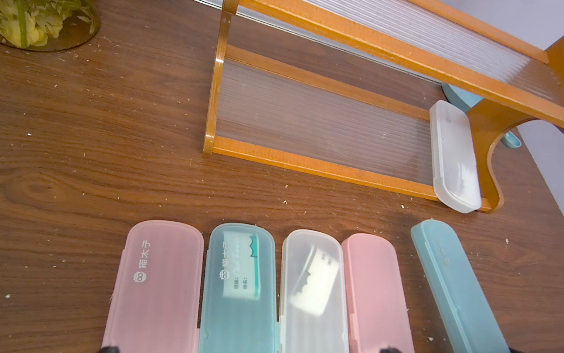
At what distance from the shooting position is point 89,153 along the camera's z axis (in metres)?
0.265

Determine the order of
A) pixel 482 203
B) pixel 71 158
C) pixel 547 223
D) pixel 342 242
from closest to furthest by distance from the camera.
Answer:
1. pixel 71 158
2. pixel 342 242
3. pixel 482 203
4. pixel 547 223

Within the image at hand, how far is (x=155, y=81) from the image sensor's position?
1.150ft

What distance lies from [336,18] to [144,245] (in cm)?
26.9

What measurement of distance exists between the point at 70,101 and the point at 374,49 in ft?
1.118

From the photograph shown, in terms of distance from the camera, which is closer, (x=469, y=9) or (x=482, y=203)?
(x=482, y=203)

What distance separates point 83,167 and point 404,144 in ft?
1.624

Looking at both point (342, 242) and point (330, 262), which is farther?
point (342, 242)

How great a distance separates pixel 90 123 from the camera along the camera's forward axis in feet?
0.928

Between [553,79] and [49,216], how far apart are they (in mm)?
664

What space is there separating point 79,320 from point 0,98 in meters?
0.247

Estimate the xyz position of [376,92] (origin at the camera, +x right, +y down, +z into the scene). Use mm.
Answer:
(188, -154, 555)

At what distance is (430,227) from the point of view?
350 mm

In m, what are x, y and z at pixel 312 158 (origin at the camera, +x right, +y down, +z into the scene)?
(0.041, -0.021, 0.363)

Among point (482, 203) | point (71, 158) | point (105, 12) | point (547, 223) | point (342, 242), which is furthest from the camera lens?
point (547, 223)

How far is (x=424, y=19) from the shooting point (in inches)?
13.95

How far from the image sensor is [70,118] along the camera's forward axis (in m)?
0.276

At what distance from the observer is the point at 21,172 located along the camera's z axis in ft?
0.750

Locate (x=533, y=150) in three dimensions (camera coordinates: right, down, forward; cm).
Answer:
(62.3, -5.4, 70.8)

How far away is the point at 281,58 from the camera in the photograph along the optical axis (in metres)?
0.491

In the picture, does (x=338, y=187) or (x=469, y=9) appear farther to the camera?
(x=469, y=9)

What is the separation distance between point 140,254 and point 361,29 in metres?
0.288

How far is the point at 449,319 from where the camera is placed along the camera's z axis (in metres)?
0.284
